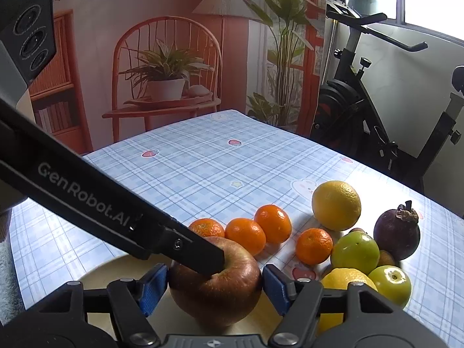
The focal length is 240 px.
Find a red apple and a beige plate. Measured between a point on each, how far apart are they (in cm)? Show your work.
Red apple: at (221, 299), depth: about 11.7 cm
Beige plate: at (167, 319), depth: about 17.2 cm
Gap across the image: about 5.6 cm
Depth gap = 17.2 - 11.7 = 5.5 cm
Straight-line distance = sqrt(gap across the image^2 + depth gap^2) = sqrt(5.6^2 + 5.5^2) = 7.8 cm
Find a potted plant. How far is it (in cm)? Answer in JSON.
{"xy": [165, 69], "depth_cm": 76.0}
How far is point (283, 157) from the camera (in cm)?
40.3
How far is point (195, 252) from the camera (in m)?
0.119
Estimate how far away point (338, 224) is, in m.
0.236
